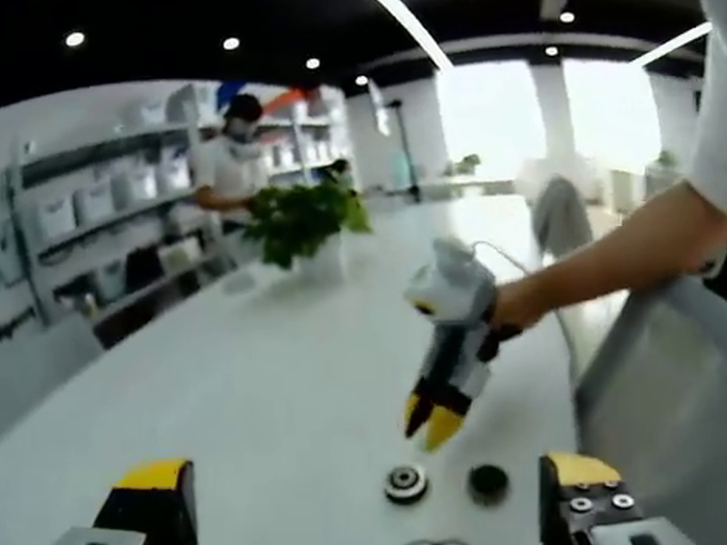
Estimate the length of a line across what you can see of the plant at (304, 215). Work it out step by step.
Actual size ≈ 30.6 cm
Edges: (253, 239), (353, 194)
Size in pixels = √((353 − 253)² + (239 − 194)²) = 110 px
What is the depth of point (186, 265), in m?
2.261
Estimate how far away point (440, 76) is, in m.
4.218
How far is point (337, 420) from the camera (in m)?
0.414
